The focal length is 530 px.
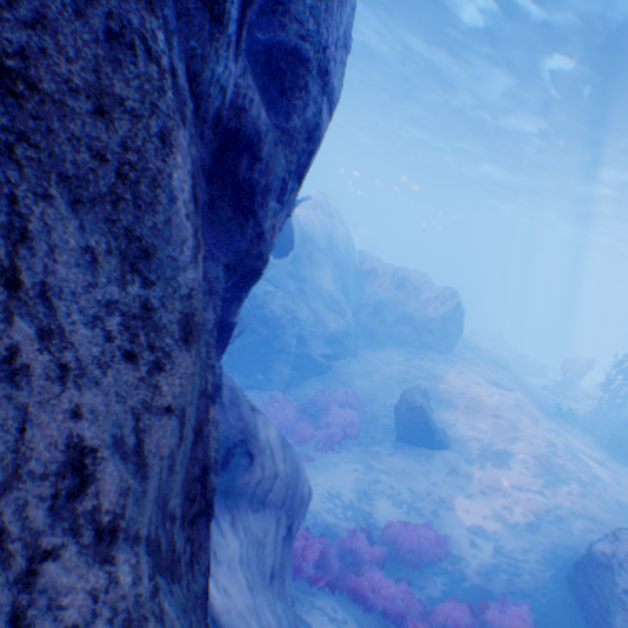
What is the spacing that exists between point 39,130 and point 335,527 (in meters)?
11.6

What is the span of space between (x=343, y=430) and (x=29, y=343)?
14.4m

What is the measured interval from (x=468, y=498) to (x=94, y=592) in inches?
522

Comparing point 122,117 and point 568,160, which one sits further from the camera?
point 568,160

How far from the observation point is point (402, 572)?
1087 centimetres

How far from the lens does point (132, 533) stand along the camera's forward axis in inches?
62.9

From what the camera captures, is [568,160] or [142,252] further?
[568,160]

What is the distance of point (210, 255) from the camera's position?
3.64 meters

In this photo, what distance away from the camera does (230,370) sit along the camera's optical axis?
16438mm

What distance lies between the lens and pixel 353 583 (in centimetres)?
926

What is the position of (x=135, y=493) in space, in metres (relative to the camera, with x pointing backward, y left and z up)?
(-1.65, 0.54, -0.56)

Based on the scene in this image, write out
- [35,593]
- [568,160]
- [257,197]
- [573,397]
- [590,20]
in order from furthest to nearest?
[568,160]
[573,397]
[590,20]
[257,197]
[35,593]

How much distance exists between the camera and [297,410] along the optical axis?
53.8ft

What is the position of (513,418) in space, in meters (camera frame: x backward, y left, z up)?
(-16.89, -6.68, -3.53)

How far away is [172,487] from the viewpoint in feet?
6.31

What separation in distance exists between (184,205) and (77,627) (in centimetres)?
134

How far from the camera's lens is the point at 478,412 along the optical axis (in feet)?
56.9

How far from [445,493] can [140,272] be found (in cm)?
1315

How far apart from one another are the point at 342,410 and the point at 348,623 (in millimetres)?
7914

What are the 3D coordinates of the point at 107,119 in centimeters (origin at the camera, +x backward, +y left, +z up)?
(-170, 59, 56)

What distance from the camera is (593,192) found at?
33.9 m

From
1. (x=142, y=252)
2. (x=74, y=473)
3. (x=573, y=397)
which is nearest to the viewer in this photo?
(x=74, y=473)

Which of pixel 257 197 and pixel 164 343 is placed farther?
pixel 257 197
